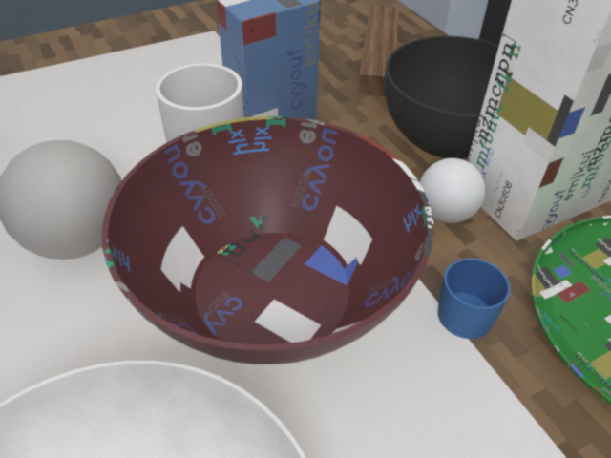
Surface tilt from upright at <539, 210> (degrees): 0 degrees
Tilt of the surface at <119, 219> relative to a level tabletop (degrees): 75 degrees
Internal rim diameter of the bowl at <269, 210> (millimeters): 151 mm
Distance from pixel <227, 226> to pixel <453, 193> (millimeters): 134 mm
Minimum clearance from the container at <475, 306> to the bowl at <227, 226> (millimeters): 22 mm
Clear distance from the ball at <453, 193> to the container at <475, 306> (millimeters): 44 mm
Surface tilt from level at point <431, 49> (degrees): 86 degrees
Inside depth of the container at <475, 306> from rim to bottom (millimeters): 26 mm
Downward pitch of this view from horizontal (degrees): 46 degrees
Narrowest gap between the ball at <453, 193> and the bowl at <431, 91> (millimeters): 19 mm
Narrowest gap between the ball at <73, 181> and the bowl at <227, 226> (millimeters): 18 mm
